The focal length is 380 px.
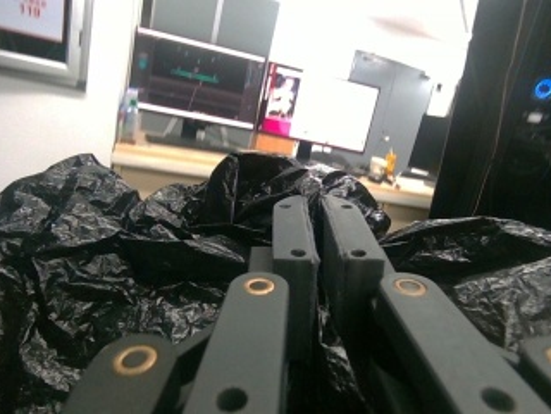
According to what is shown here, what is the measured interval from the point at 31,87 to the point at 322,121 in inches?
49.01

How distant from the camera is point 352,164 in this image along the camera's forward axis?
211.0 cm

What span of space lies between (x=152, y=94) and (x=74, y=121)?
49.9cm

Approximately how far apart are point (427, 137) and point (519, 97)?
0.927 meters

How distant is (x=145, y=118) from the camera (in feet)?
6.835

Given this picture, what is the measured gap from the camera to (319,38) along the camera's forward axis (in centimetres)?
389.4

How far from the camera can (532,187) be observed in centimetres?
143.1

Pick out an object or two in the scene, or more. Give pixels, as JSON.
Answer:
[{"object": "crinkled film", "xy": [38, 285]}]

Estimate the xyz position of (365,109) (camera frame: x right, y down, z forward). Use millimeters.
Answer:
(463, -499, 1917)

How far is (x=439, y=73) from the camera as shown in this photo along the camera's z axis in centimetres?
396.0

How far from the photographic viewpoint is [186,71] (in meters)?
1.697

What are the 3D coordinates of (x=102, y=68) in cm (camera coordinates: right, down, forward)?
(-57.6, -46.1, 123.5)

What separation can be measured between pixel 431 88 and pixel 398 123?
1.451 feet

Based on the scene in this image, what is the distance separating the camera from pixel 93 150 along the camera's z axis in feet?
4.264

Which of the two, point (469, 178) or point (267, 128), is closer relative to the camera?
point (469, 178)

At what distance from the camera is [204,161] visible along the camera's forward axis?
1468mm

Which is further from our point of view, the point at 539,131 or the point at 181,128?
the point at 181,128
